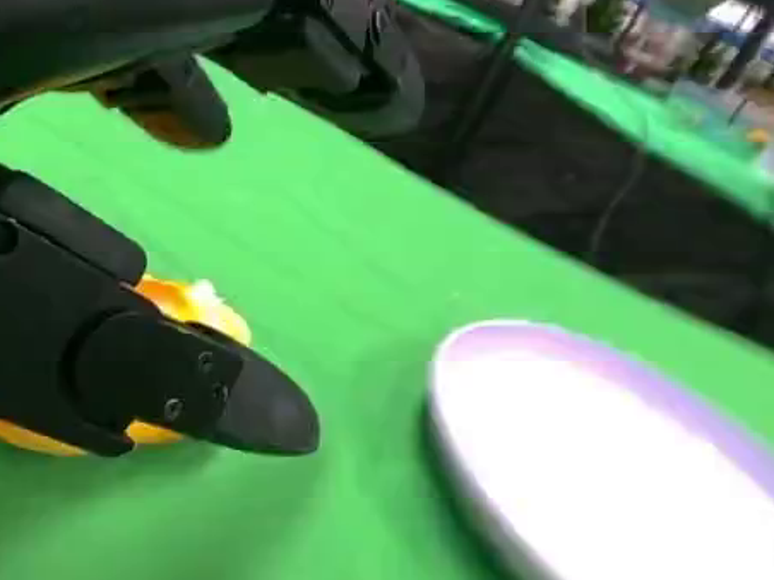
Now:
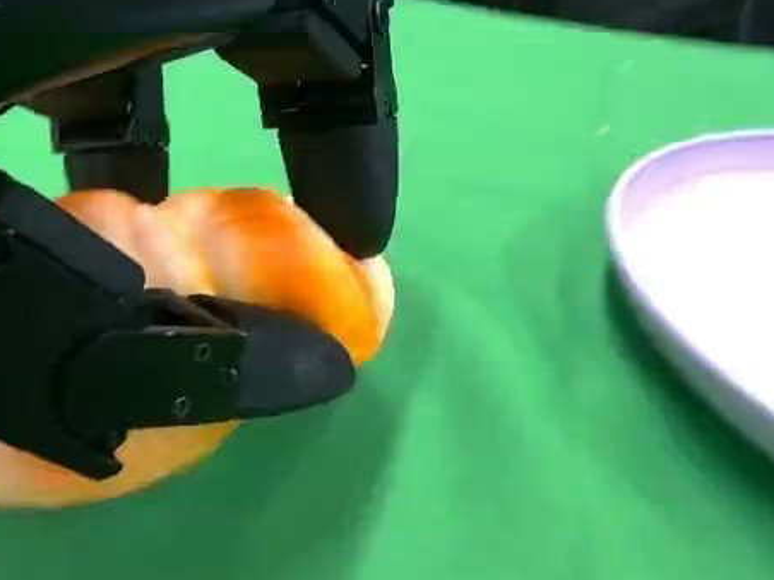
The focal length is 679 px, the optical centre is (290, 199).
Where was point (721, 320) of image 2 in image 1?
[489, 453]
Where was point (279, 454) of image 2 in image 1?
[165, 455]
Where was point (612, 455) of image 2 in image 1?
[389, 520]
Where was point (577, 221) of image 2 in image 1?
[415, 356]
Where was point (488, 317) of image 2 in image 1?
[333, 405]
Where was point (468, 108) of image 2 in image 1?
[361, 242]
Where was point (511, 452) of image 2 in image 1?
[323, 499]
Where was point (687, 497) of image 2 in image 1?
[429, 558]
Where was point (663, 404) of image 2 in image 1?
[433, 497]
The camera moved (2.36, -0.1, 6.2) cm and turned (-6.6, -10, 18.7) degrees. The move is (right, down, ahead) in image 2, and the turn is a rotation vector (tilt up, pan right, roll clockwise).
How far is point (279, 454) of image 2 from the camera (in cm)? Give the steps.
In image 1: (165, 455)
Lens distortion: small
Corrected for the turn = (165, 455) rotated by (6.6, 10, -18.7) degrees = (357, 375)
Disparity in y = 375 - 454 = -79 px
Pixels from centre = 375 - 199 = 176 px
Depth = (focal length * move down - pixels from centre * move ahead) / disparity = (679 * (-0.1) - 176 * 6.2) / (-79) = (-67.9 - 1091.2) / (-79) = -1159.1 / (-79) = 14.7 cm
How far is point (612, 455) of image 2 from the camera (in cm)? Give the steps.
In image 1: (389, 520)
Lens distortion: small
Corrected for the turn = (389, 520) rotated by (6.6, 10, -18.7) degrees = (593, 377)
Disparity in y = 377 - 455 = -78 px
Pixels from centre = 377 - 199 = 178 px
Depth = (focal length * move down - pixels from centre * move ahead) / disparity = (679 * (-0.1) - 178 * 6.2) / (-78) = (-67.9 - 1103.6) / (-78) = -1171.5 / (-78) = 15.0 cm
